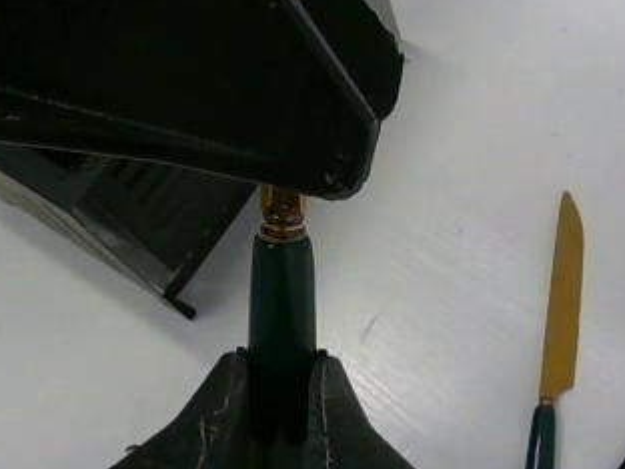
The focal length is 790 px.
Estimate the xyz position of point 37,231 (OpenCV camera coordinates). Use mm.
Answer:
(-179, -2, 510)

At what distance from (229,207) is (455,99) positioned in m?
0.146

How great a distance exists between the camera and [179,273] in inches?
17.52

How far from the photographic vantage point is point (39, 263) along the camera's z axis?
0.497 m

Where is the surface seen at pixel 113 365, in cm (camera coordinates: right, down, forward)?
(-11.5, 7.6, 44.8)

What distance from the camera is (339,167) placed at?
0.109 metres

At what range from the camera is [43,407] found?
0.448 metres

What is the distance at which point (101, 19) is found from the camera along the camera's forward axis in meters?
0.104

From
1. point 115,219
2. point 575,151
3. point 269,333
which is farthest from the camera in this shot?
point 575,151

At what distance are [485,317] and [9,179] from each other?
0.242 metres

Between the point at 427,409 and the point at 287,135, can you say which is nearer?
the point at 287,135

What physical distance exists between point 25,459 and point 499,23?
377 millimetres

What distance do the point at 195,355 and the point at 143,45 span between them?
13.62 inches

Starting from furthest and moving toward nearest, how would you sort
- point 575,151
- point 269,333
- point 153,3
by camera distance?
point 575,151 → point 269,333 → point 153,3

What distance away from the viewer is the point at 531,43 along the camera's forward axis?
0.465 m

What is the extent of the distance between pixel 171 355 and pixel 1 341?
4.67 inches

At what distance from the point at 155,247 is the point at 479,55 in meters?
0.222

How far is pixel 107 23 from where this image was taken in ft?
0.341

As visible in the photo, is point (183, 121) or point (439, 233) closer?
point (183, 121)

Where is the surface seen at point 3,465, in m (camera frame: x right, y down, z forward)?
(-0.176, 0.132, 0.438)

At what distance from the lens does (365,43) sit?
0.481 feet

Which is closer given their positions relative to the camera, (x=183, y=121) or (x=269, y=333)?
(x=183, y=121)

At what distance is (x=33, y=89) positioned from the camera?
108 millimetres
